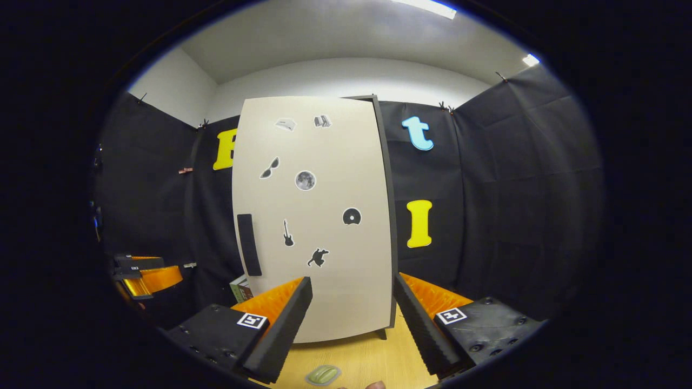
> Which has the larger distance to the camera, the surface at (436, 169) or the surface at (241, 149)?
surface at (436, 169)
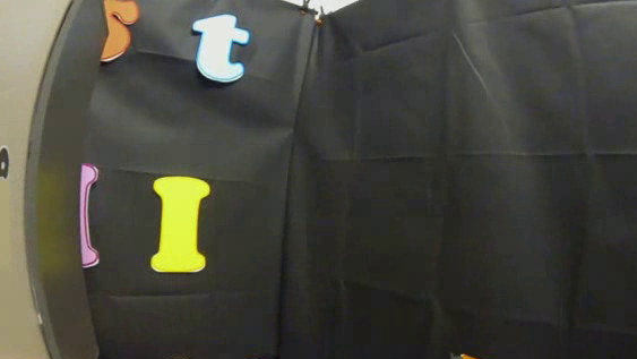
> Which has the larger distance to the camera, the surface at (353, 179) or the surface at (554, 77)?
surface at (353, 179)
